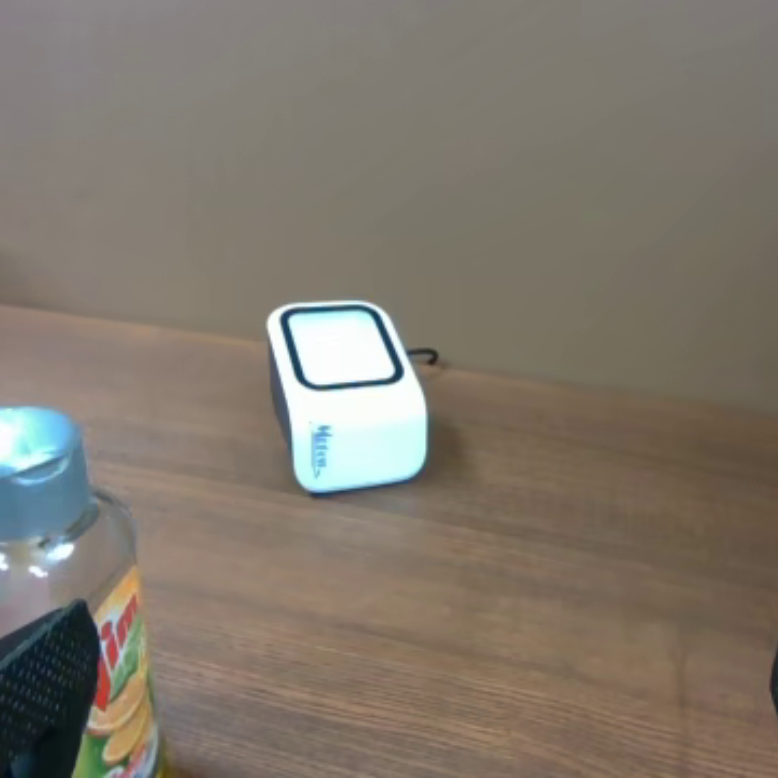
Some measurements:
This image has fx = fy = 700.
In image terms, is the bottle left of the end effector?
A) Yes
B) No
A
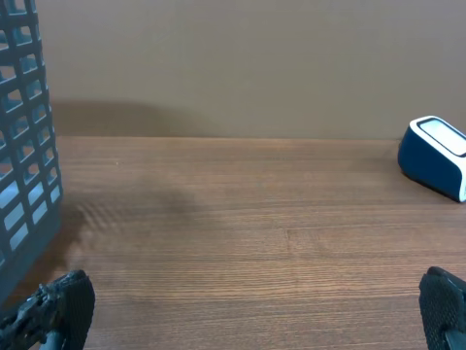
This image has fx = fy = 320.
In image terms, is the basket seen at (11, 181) left of the end effector?
A) No
B) Yes
B
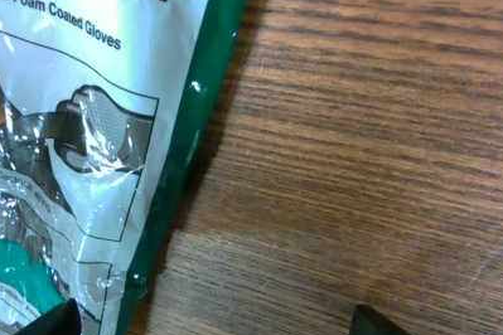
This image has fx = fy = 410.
In image terms, is the packet left of the end effector?
A) No
B) Yes
B
